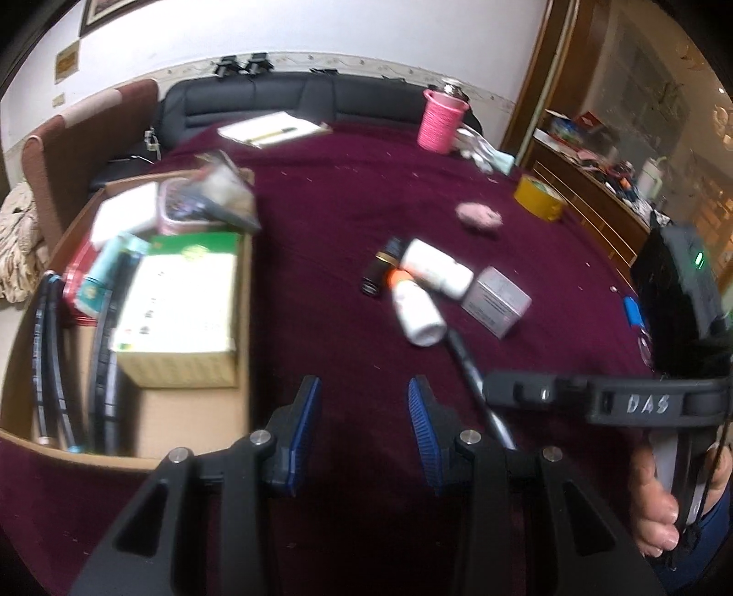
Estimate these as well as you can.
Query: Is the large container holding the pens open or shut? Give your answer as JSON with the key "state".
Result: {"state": "open"}
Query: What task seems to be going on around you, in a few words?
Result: Sorting small items on a table
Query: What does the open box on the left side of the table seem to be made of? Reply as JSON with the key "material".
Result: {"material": "cardboard"}
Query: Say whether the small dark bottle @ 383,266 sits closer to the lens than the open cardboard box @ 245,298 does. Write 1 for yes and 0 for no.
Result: 0
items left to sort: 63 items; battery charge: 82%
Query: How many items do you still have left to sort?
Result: You have 63 items left to sort.
